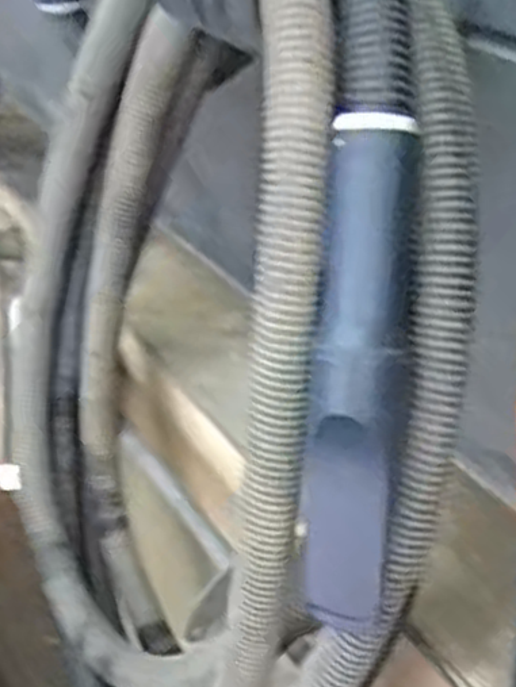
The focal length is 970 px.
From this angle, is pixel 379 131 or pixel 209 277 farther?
pixel 209 277

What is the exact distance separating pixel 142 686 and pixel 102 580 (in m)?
0.209

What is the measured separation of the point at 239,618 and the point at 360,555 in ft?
0.410

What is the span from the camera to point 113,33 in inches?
31.42

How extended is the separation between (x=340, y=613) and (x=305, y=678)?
0.093 meters

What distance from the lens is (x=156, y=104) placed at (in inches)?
32.50

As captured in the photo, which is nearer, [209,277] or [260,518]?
[260,518]

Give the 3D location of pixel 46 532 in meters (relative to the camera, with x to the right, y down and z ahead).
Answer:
(-0.218, 0.195, 0.992)

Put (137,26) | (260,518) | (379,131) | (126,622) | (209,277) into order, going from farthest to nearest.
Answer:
1. (209,277)
2. (126,622)
3. (137,26)
4. (260,518)
5. (379,131)

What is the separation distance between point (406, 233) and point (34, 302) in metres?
0.519

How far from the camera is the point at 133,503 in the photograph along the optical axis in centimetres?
103.3

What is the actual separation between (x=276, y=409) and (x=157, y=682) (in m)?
0.356

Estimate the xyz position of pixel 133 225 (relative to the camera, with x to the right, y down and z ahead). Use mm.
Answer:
(-117, -111, 925)

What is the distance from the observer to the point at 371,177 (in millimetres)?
551

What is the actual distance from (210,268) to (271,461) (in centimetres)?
63.2

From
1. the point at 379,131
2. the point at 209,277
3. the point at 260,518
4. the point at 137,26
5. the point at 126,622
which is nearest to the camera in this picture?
the point at 379,131

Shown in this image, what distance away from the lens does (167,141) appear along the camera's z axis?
0.876 meters

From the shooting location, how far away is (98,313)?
0.981 metres

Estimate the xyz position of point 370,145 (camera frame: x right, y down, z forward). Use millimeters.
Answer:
(62, -109, 546)

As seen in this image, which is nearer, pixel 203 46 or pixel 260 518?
pixel 260 518

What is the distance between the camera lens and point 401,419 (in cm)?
56.3

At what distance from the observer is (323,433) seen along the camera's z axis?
560 millimetres

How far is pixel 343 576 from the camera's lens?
1.881 feet
